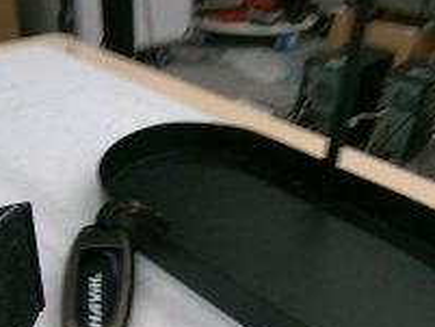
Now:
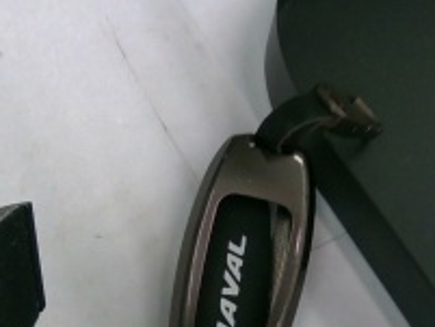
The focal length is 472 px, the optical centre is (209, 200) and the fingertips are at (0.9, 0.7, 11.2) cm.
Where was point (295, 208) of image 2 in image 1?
[121, 248]
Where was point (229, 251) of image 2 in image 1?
[90, 282]
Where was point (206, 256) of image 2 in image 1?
[77, 280]
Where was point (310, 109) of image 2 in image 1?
[119, 203]
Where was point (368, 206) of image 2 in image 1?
[176, 250]
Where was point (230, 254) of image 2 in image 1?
[91, 283]
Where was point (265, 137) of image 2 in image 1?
[99, 223]
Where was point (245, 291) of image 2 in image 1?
[104, 297]
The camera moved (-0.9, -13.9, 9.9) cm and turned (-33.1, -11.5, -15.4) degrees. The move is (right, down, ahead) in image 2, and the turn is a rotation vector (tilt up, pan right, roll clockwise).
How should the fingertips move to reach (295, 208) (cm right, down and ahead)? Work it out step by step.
Same point in image 1: (121, 248)
Lens distortion: small
With the camera's turn undone = (121, 248) rotated by (33.1, 11.5, 15.4) degrees = (243, -55)
Parallax in y = -55 - 208 = -263 px
Pixels from centre = -55 - 200 = -255 px
Depth = (focal length * move down - pixels from centre * move ahead) / parallax = (472 * (-13.9) - (-255) * 9.9) / (-263) = (-6560.8 - (-2524.5)) / (-263) = -4036.3 / (-263) = 15.3 cm
Right of the camera = (x - centre x) * depth / focal length = (295 - 209) * 15.3 / 472 = 2.8 cm
Down from the camera = (y - centre y) * depth / focal length = (208 - 200) * 15.3 / 472 = 0.3 cm
From the fingertips = (right, down, depth) - fingertips = (2.8, 0.3, 15.3) - (0.9, 0.7, 11.2) = (1.9, -0.4, 4.1) cm
Would the fingertips close on that exact spot? no
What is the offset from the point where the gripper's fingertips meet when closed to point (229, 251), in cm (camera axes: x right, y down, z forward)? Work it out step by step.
Same point in image 1: (90, 282)
Lens distortion: small
With the camera's turn undone = (90, 282) rotated by (33.1, 11.5, 15.4) degrees = (203, -23)
Parallax in y = -23 - 251 = -274 px
Pixels from centre = -23 - 200 = -223 px
Depth = (focal length * move down - pixels from centre * move ahead) / parallax = (472 * (-13.9) - (-223) * 9.9) / (-274) = (-6560.8 - (-2207.7)) / (-274) = -4353.1 / (-274) = 15.9 cm
Right of the camera = (x - centre x) * depth / focal length = (229 - 209) * 15.9 / 472 = 0.7 cm
Down from the camera = (y - centre y) * depth / focal length = (251 - 200) * 15.9 / 472 = 1.7 cm
From the fingertips = (right, down, depth) - fingertips = (0.7, 1.7, 15.9) - (0.9, 0.7, 11.2) = (-0.2, 1.0, 4.7) cm
Would the fingertips close on that exact spot? no
